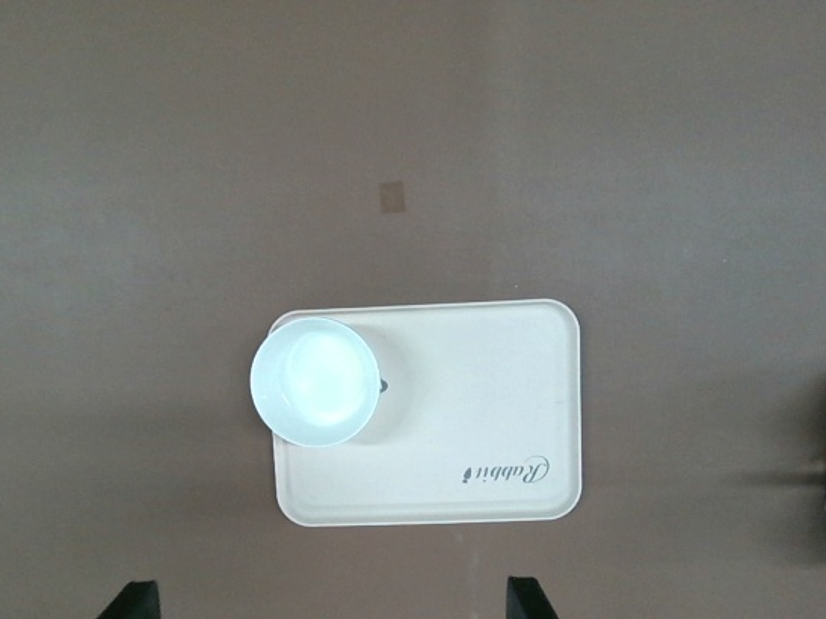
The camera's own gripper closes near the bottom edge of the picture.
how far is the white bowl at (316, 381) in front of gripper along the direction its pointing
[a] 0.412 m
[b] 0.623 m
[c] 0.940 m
a
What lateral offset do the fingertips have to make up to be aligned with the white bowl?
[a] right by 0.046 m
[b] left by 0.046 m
b
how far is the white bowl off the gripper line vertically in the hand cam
Up by 0.014 m.
